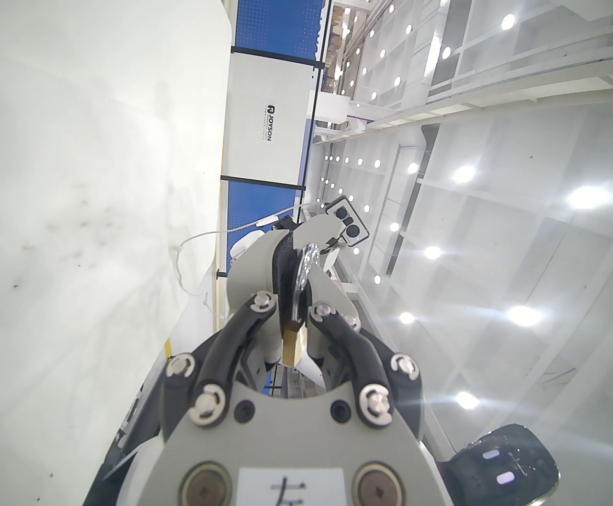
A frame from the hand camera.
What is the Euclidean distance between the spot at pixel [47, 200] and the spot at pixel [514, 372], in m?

7.400 m

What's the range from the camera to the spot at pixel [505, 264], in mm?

5288 mm

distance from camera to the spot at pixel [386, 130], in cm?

778.0 cm

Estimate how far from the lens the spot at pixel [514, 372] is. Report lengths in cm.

479.4 cm

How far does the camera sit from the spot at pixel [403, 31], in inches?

247.7 in

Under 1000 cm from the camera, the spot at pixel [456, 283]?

yes

